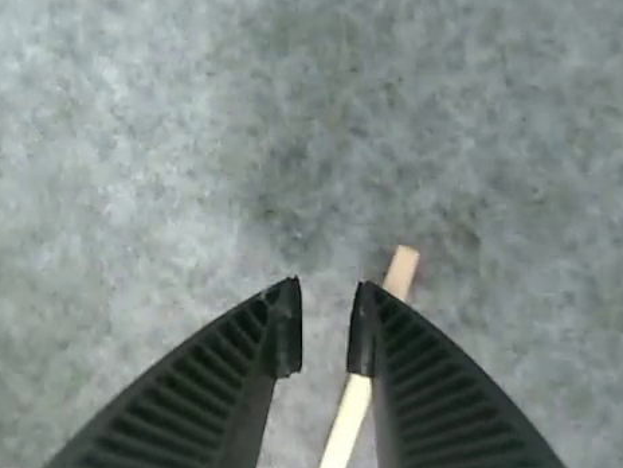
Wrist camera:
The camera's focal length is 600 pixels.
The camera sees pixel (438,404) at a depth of 0.092m.
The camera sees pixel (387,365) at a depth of 0.102m.
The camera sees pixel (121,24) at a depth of 0.132m.
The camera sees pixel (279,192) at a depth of 0.132m.
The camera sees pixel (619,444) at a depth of 0.126m.
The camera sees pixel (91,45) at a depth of 0.135m.
